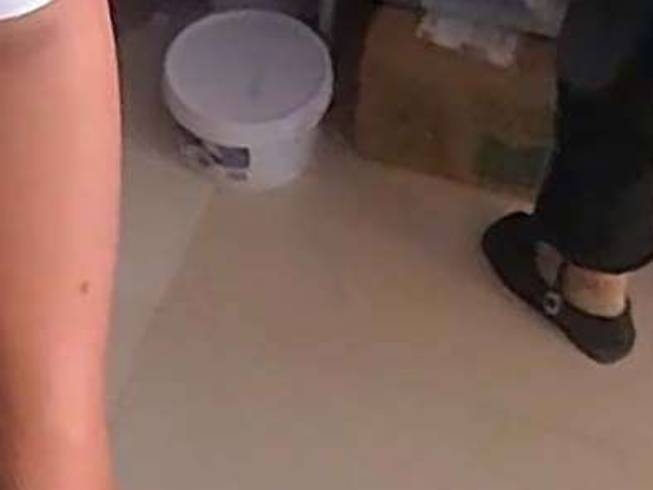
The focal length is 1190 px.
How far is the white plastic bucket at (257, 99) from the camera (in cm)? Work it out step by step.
Endpoints: (246, 9), (246, 188)
Real size ≈ 25.7 cm
Size in pixels = 188 - 9 = 179 px
Distance = focal length · real size / size in pixels = 1190 · 25.7 / 179 = 170.9 cm
